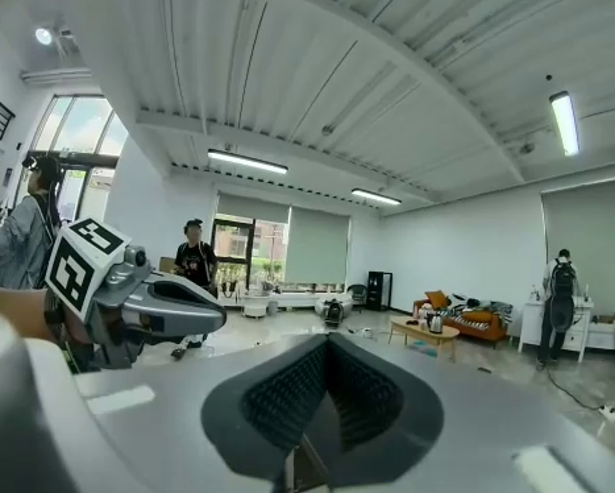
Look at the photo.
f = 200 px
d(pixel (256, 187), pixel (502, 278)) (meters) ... 5.35
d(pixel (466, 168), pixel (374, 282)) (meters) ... 3.52
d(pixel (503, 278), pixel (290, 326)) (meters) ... 3.97
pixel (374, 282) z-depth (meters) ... 5.09
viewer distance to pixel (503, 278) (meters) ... 2.53
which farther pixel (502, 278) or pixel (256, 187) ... pixel (256, 187)
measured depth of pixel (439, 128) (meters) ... 1.86
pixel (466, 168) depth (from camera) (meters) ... 2.53
